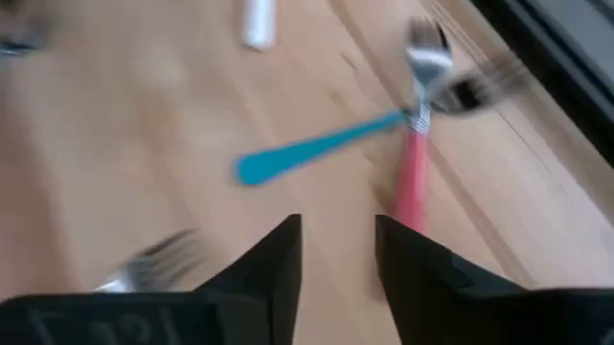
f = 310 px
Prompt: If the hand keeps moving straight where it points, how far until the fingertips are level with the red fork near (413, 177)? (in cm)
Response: 6.8

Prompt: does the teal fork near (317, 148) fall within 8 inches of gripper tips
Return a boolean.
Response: true

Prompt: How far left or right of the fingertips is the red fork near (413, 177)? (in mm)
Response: right: 46

